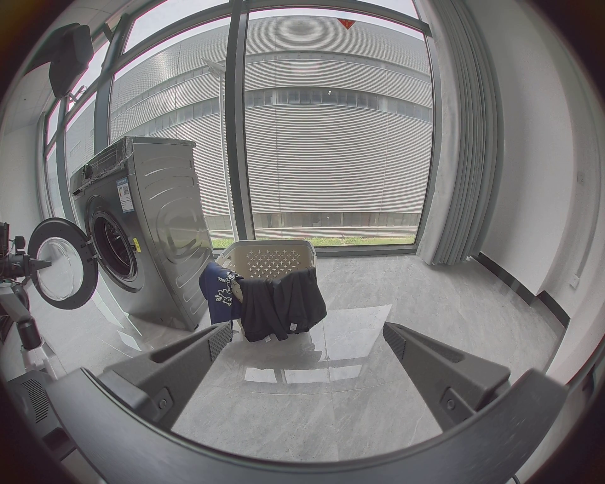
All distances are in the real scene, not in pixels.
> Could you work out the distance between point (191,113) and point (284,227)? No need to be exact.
1.12 meters.
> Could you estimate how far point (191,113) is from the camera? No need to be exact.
0.84 meters.
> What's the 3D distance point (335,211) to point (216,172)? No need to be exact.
0.93 meters.
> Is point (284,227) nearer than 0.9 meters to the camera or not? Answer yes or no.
No.
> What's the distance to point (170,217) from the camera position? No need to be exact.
0.54 meters.
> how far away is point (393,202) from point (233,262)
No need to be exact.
1.23 meters.
